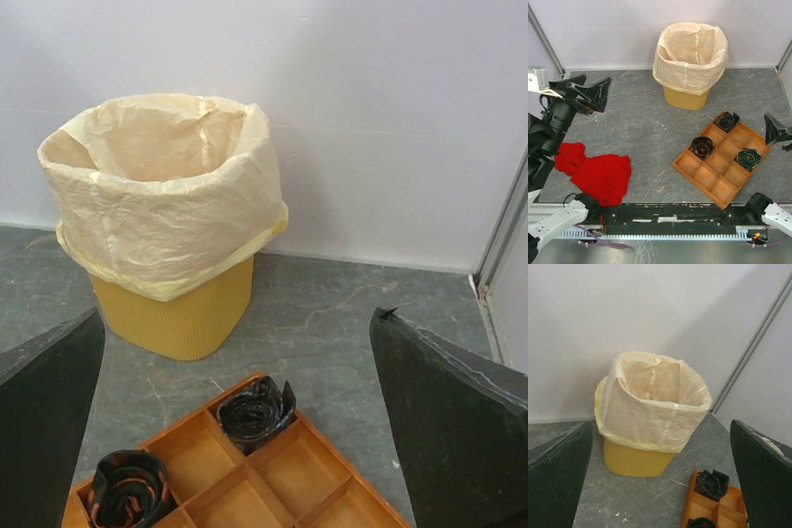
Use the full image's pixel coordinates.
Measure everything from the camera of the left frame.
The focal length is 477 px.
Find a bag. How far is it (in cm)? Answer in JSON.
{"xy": [160, 192], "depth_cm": 48.1}
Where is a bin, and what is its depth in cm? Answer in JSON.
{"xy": [178, 314], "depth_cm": 62.3}
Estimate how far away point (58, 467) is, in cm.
11.3
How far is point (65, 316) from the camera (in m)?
0.767
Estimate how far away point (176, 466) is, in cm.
56.8
